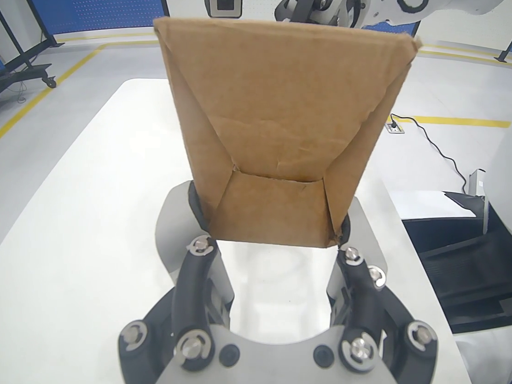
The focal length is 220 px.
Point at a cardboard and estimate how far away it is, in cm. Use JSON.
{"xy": [283, 109], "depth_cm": 7.8}
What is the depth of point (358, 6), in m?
0.213
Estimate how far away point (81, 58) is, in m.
2.193
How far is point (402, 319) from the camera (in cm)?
7.5
